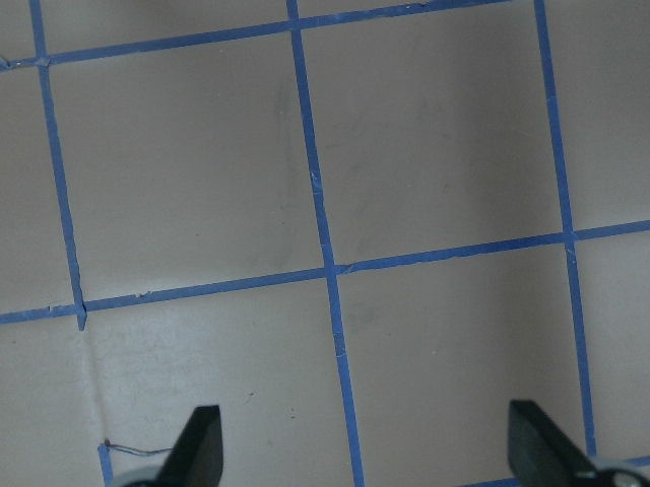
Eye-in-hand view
Prompt: Tell me the distance between the camera and the point at (178, 304).
[A] 100 centimeters
[B] 46 centimeters
[C] 217 centimeters
[D] 472 centimeters
Response: B

Prompt: Measure how far the point at (373, 159) and the point at (48, 48) are from each other.
[A] 33 centimeters
[B] 19 centimeters
Response: A

Prompt: how far is it the point at (194, 130) to the point at (164, 357)
[A] 16 centimeters
[B] 22 centimeters
Response: B

Prompt: From the camera's point of view, is the point at (373, 159) more than 110 centimeters away?
[A] Yes
[B] No
Response: B

Prompt: What's the camera depth reading for the point at (48, 48)?
[A] 203 centimeters
[B] 21 centimeters
[C] 45 centimeters
[D] 95 centimeters
Response: C

